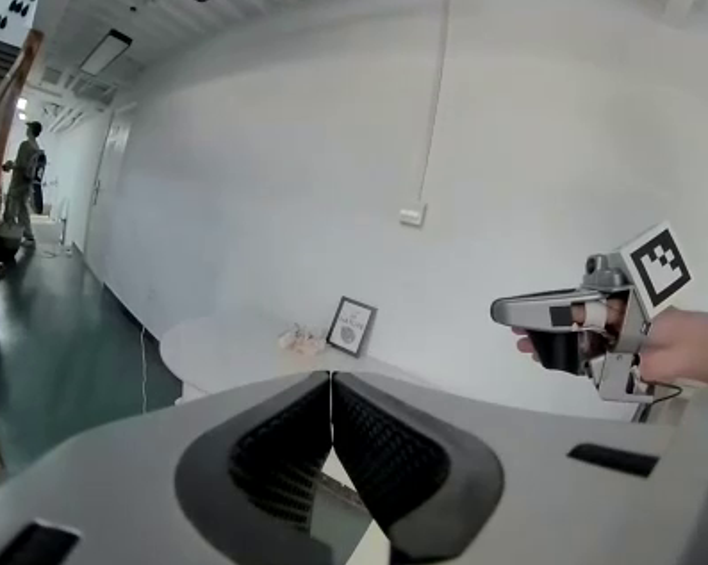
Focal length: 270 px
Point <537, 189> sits three feet from the camera.
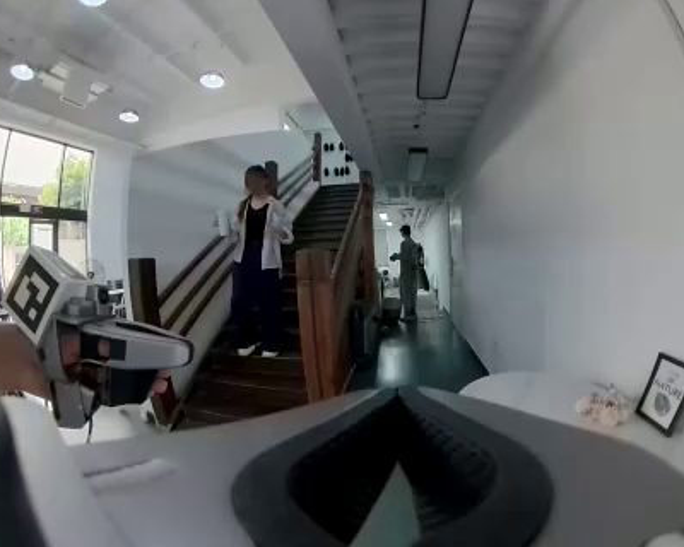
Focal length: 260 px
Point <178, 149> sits seven feet from the camera.
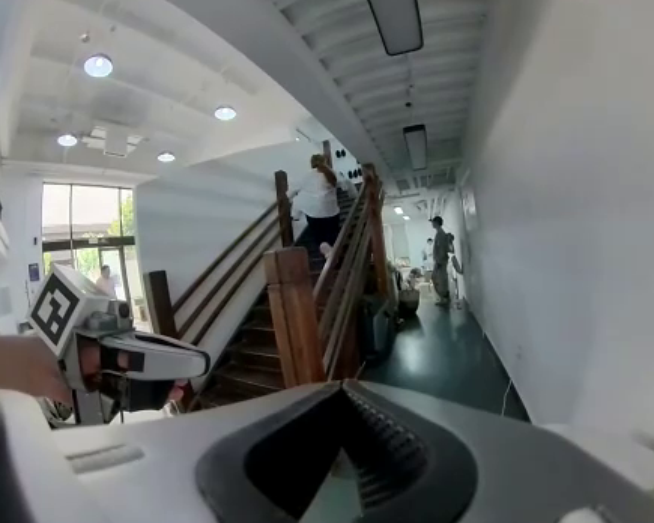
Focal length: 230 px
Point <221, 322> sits eight feet from the camera.
